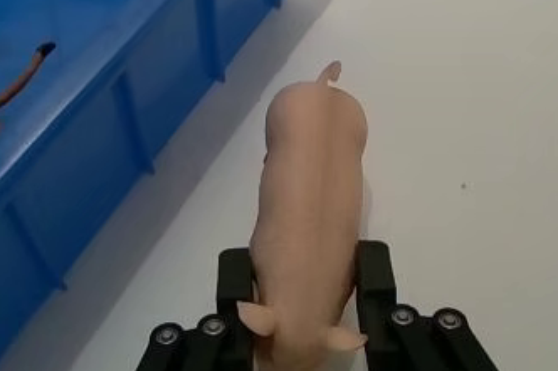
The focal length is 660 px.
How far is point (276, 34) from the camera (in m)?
0.274
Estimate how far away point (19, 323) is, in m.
0.190
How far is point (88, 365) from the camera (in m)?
0.188
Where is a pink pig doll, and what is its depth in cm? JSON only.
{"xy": [310, 185], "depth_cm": 17.1}
